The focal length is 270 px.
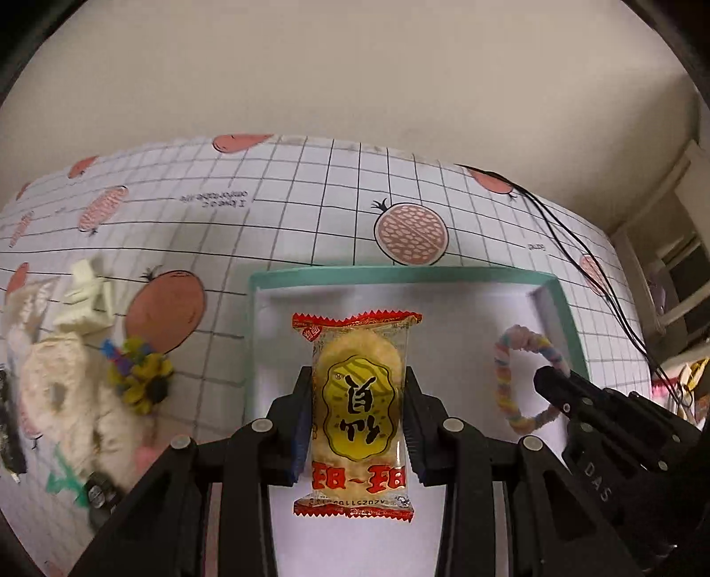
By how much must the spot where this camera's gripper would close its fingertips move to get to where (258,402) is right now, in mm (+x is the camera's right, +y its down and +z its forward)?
(-51, 17, 3)

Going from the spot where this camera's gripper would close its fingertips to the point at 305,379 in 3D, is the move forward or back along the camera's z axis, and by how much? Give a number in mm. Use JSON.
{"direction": "back", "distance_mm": 29}

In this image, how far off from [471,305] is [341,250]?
10.3 cm

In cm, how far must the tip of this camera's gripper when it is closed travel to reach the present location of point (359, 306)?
5.1

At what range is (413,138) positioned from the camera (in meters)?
0.28

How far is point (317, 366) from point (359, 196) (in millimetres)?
167

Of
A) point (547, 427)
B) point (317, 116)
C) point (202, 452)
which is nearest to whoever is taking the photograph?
point (202, 452)

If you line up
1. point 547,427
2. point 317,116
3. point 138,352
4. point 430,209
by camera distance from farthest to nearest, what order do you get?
point 317,116, point 430,209, point 547,427, point 138,352

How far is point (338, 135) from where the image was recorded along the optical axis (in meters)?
0.28

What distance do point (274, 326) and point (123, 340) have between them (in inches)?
4.59

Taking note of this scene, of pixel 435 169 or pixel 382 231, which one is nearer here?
pixel 382 231

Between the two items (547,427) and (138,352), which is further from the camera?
(547,427)

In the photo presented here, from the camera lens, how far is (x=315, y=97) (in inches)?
9.38

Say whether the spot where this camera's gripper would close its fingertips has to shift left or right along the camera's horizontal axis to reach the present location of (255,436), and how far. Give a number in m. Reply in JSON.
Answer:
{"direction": "left", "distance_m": 0.029}

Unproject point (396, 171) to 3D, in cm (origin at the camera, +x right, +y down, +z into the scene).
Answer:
(4.3, -13.2, 24.5)

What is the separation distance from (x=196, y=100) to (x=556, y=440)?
0.50 m

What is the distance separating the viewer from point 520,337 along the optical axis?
0.14 meters

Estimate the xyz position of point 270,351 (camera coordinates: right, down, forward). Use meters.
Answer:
(-0.048, 0.027, 0.152)

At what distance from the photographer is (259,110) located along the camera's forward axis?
24.3 centimetres

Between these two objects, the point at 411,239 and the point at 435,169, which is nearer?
the point at 411,239

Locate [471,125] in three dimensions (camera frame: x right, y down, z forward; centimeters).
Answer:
(14.5, -22.1, 25.8)

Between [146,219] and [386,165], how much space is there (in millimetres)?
238

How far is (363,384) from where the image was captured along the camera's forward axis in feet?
0.32

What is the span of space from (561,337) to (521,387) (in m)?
0.06

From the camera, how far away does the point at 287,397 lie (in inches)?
3.58

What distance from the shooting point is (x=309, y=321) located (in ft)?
0.36

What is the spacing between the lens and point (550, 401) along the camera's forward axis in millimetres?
122
